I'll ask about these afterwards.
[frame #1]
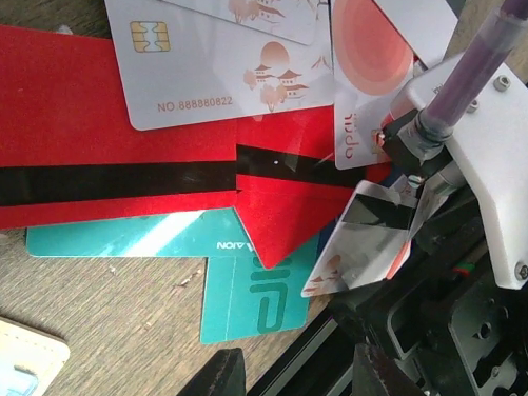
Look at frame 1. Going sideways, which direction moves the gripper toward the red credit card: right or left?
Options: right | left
left

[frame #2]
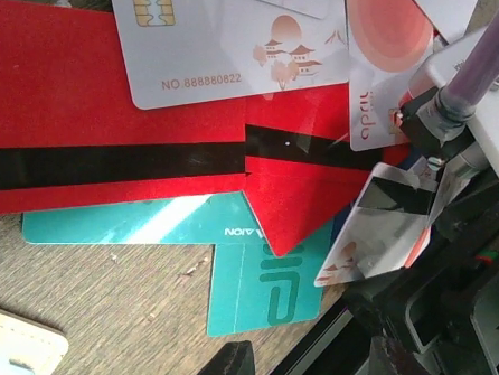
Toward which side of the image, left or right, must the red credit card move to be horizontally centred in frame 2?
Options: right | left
right

